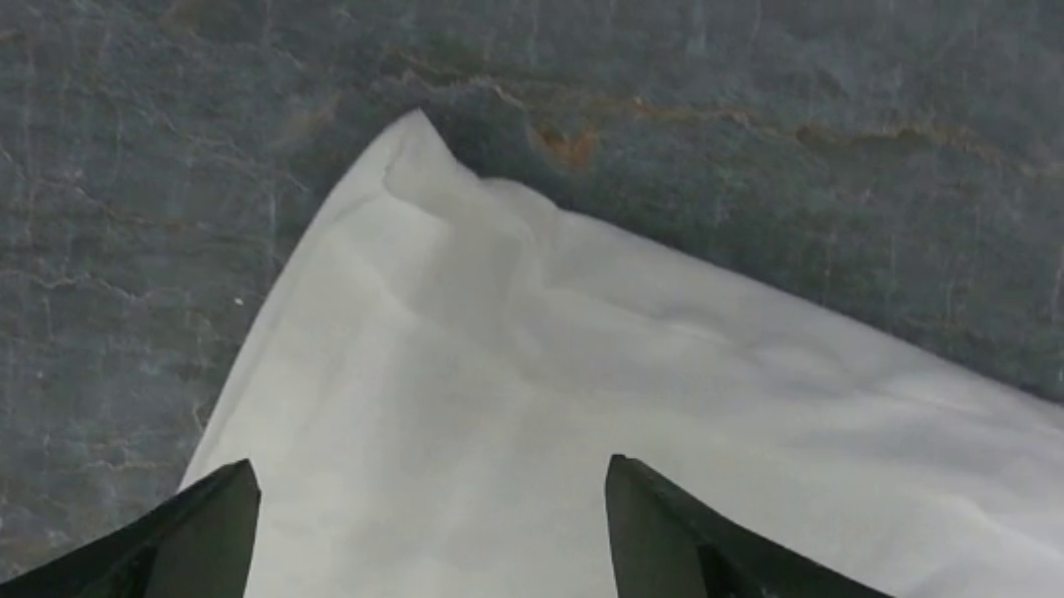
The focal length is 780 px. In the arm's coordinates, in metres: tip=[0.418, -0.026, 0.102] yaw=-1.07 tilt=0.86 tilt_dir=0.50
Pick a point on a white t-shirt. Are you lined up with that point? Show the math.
White t-shirt: pixel (485, 423)
Where the gripper would land if lowered vertically: (434, 439)
Offset right in the picture ≈ 0.015 m
Offset up in the picture ≈ 0.005 m
Picture right, in the arm's axes = (cos(yaw), sin(yaw)) = (cos(-1.07), sin(-1.07)) = (0.480, -0.877)
Picture up, in the arm's axes = (-sin(yaw), cos(yaw)) = (0.877, 0.480)
Move = offset right × picture right + offset up × picture up = 0.015 × (0.480, -0.877) + 0.005 × (0.877, 0.480) = (0.012, -0.011) m
New position = tip + move = (0.418, -0.026) + (0.012, -0.011) = (0.430, -0.037) m
Length of the move = √(0.012² + (-0.011)²) = 0.016 m
Lined up (within 0.02 m)? 0.016 < 0.02, so yes
